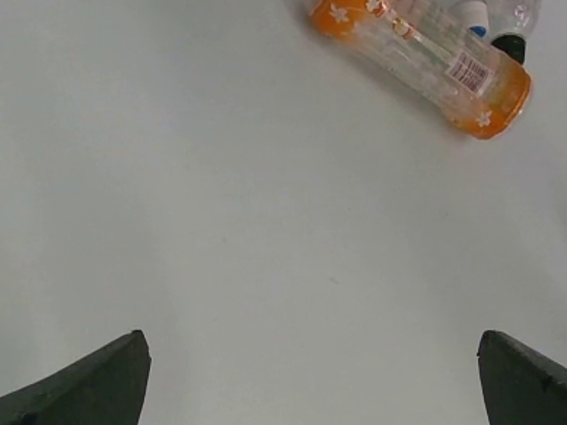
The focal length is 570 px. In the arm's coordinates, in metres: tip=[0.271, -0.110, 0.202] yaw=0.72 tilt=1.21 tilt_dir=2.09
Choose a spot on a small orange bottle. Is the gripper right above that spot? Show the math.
Small orange bottle: at (360, 3)
Spot straight below the gripper: (154, 397)
Gap right in the image ≈ 0.107 m
Gap up in the image ≈ 0.260 m
Image right, in the arm's axes = (cos(yaw), sin(yaw)) = (cos(0.72), sin(0.72)) = (0.752, 0.659)
Image up, in the arm's axes = (-sin(yaw), cos(yaw)) = (-0.659, 0.752)
Move = gap right * image right + gap up * image up = 0.107 * (0.752, 0.659) + 0.260 * (-0.659, 0.752) = (-0.091, 0.266) m
Target = tip + move = (0.271, -0.110) + (-0.091, 0.266) = (0.180, 0.156) m
Length of the move = sqrt((-0.091)^2 + 0.266^2) = 0.281 m
Lined up (within 0.02 m)? 0.281 >= 0.02, so no
